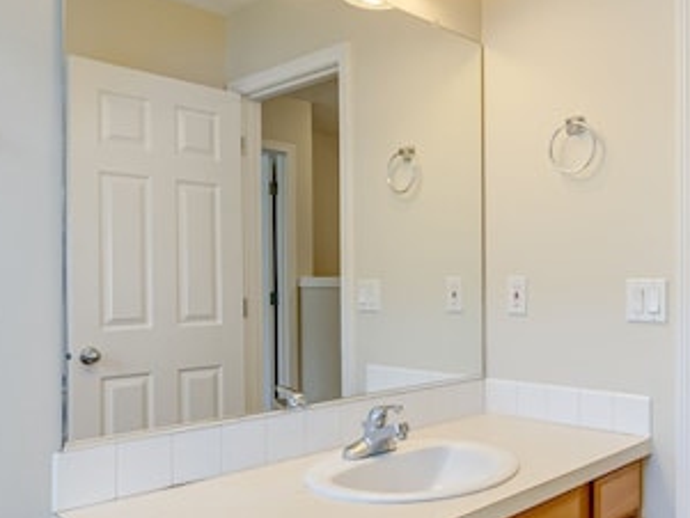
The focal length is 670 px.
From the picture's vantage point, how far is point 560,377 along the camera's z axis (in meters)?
1.86

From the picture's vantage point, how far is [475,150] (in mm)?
2090

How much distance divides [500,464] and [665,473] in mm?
523

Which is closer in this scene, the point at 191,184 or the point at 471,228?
the point at 191,184

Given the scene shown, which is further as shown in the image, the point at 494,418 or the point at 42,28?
the point at 494,418

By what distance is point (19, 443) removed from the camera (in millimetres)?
1278

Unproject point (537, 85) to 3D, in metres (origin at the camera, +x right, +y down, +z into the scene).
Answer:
(0.58, -0.51, 1.95)

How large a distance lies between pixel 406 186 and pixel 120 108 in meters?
0.83

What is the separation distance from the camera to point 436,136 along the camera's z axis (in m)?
2.04

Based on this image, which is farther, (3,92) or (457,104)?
(457,104)

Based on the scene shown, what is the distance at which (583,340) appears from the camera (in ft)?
5.91

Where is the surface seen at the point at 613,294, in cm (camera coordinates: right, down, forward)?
(73, 10, 173)

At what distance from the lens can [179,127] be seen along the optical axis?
5.08 ft

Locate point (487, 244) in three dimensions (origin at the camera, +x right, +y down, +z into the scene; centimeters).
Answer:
(46, -5, 208)

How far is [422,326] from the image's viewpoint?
1971mm

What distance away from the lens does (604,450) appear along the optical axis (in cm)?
154

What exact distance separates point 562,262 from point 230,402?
984 mm

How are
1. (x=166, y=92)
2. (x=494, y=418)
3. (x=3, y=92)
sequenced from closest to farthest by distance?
(x=3, y=92) → (x=166, y=92) → (x=494, y=418)

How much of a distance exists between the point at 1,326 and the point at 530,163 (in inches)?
54.7

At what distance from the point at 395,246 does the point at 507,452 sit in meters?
0.70

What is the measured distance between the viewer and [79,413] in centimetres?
135

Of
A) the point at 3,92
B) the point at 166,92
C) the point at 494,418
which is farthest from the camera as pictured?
the point at 494,418

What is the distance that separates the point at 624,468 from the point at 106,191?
1338 mm
